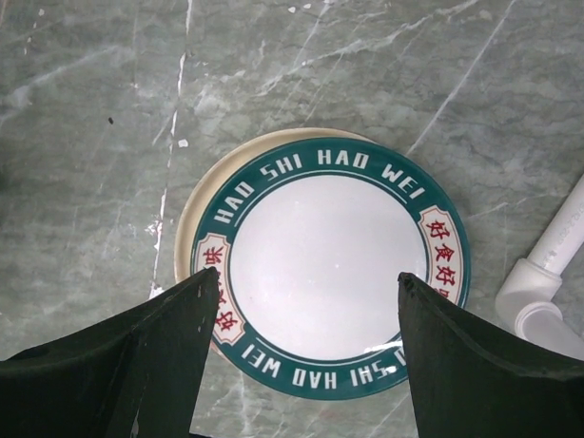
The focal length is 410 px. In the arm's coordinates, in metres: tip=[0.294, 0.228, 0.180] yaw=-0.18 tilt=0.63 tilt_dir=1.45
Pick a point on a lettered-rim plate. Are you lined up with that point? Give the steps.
Lettered-rim plate: pixel (354, 377)
Going straight down, the gripper lands at: (323, 202)
Gap right in the picture: about 0.024 m
Gap up in the picture: about -0.138 m
Picture right, in the arm's axes = (cos(yaw), sin(yaw)) = (cos(-0.18), sin(-0.18)) = (0.984, -0.179)
Picture up, in the arm's axes = (-sin(yaw), cos(yaw)) = (0.179, 0.984)
Move = gap right * picture right + gap up * picture up = 0.024 * (0.984, -0.179) + (-0.138) * (0.179, 0.984) = (-0.001, -0.140) m
Goal = tip + move = (0.294, 0.228) + (-0.001, -0.140) = (0.293, 0.088) m
Length of the move = sqrt((-0.001)^2 + (-0.140)^2) = 0.140 m
Lined up (within 0.02 m)? 0.140 >= 0.02, so no
